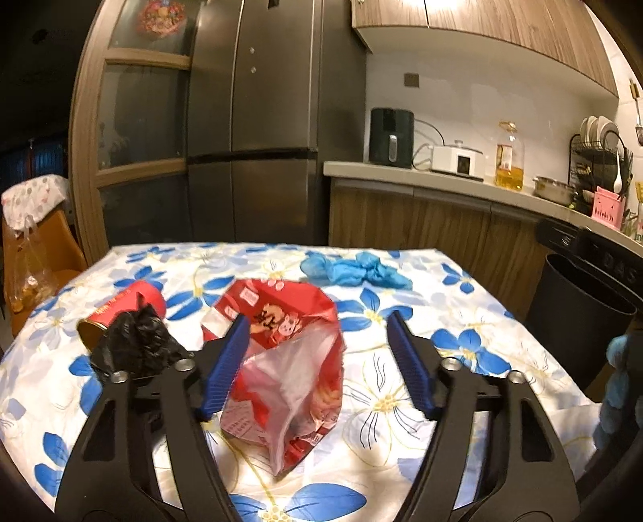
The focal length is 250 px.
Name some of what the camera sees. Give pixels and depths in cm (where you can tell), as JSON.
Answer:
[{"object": "flowered tablecloth", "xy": [462, 305], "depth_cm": 30.4}, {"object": "red can", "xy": [132, 305]}, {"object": "red snack bag", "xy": [289, 361], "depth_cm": 9.9}, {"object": "blue crumpled wad", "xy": [353, 270], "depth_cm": 33.5}, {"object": "crumpled black plastic bag", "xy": [136, 341]}, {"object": "orange chair", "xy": [62, 246]}]

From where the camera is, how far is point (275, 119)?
78.0 cm

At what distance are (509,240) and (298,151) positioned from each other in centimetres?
83.2

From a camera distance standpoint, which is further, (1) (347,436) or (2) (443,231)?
(2) (443,231)

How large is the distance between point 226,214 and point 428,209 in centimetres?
83.6

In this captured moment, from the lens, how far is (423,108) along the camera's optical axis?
3.617 feet

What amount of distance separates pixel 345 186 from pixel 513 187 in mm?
830

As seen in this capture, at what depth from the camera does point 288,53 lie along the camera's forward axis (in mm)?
659

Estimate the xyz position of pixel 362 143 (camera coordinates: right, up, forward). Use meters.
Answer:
(0.247, 0.630, 1.266)

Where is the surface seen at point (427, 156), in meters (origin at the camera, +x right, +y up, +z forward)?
(0.565, 0.518, 1.114)

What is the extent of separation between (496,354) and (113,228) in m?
1.310

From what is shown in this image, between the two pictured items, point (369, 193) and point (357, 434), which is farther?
point (369, 193)

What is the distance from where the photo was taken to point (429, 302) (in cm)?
31.2

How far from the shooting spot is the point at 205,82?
845 millimetres

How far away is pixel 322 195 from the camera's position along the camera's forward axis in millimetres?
930

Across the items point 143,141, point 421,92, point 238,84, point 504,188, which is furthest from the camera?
point 421,92

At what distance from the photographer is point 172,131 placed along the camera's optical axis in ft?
3.300

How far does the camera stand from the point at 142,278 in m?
0.307
